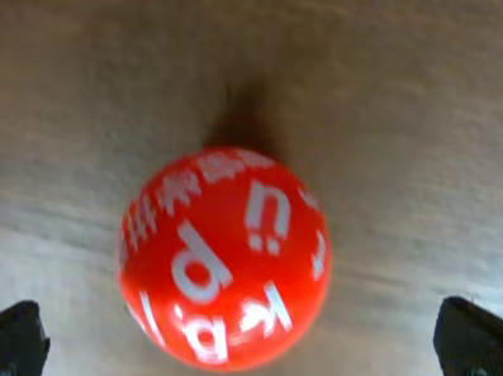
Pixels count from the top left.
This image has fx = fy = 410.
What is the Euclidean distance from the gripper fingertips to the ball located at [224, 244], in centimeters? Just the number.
1.8
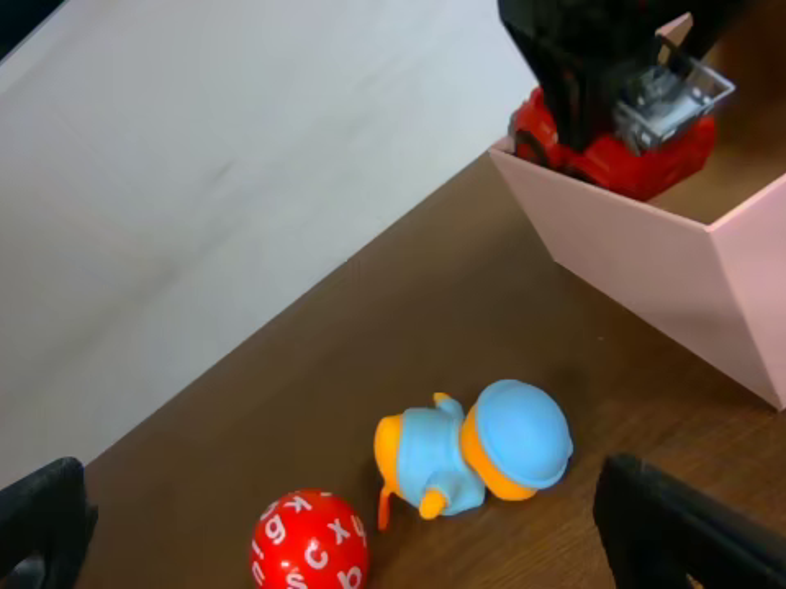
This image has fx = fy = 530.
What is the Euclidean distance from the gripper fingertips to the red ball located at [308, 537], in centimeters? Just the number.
19.2
